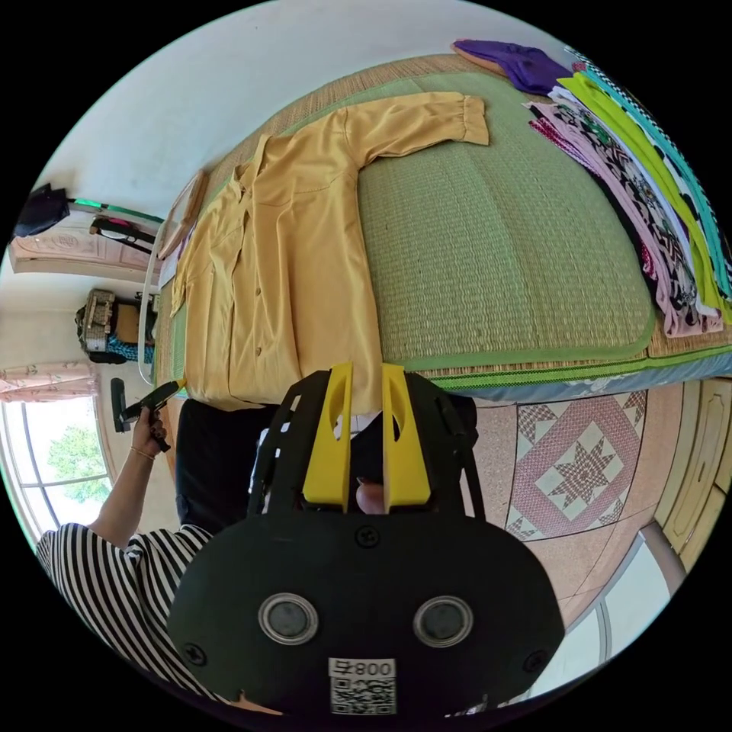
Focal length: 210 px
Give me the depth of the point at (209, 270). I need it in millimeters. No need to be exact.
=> About 403 mm.
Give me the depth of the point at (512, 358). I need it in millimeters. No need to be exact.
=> About 175 mm.
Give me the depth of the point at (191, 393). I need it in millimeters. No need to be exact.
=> About 422 mm.
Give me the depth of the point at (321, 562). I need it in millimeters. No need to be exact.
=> About 38 mm.
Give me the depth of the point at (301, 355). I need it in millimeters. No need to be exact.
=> About 277 mm.
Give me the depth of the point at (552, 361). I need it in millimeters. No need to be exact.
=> About 159 mm.
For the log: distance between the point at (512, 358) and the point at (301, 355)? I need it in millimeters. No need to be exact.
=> About 248 mm.
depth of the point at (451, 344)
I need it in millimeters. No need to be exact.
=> About 202 mm.
